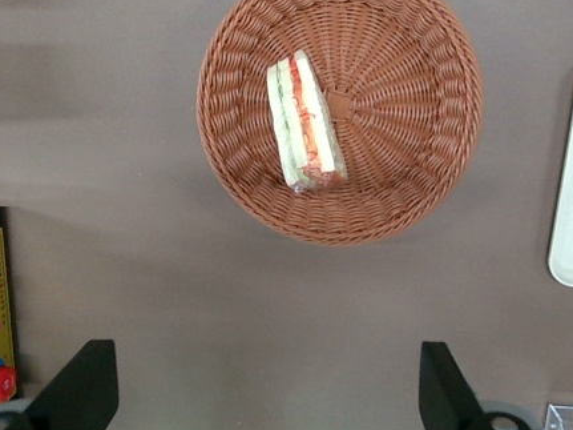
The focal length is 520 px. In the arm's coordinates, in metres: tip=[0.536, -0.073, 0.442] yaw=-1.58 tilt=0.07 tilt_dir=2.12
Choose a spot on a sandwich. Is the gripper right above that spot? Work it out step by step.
Sandwich: pixel (309, 149)
Where the gripper would land: (316, 170)
Gap right in the picture ~ -0.007 m
Gap up in the picture ~ 0.018 m
Picture right, in the arm's axes = (cos(yaw), sin(yaw)) = (cos(-1.58), sin(-1.58)) = (-0.009, -1.000)
Picture up, in the arm's axes = (-sin(yaw), cos(yaw)) = (1.000, -0.009)
Move = gap right * picture right + gap up * picture up = -0.007 * (-0.009, -1.000) + 0.018 * (1.000, -0.009) = (0.018, 0.007) m
Goal = tip + move = (0.536, -0.073) + (0.018, 0.007) = (0.554, -0.066) m
Distance to move = sqrt(0.018**2 + 0.007**2) = 0.019 m
Lined up (within 0.02 m)? 0.019 < 0.02, so yes
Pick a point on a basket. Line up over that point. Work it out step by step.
Basket: pixel (391, 53)
Where the gripper would land: (316, 170)
Gap right in the picture ~ 0.077 m
Gap up in the picture ~ 0.108 m
Picture right, in the arm's axes = (cos(yaw), sin(yaw)) = (cos(-1.58), sin(-1.58)) = (-0.009, -1.000)
Picture up, in the arm's axes = (-sin(yaw), cos(yaw)) = (1.000, -0.009)
Move = gap right * picture right + gap up * picture up = 0.077 * (-0.009, -1.000) + 0.108 * (1.000, -0.009) = (0.107, -0.078) m
Goal = tip + move = (0.536, -0.073) + (0.107, -0.078) = (0.643, -0.151) m
Distance to move = sqrt(0.107**2 + (-0.078)**2) = 0.132 m
Lined up before the move (within 0.02 m)? 0.132 >= 0.02, so no
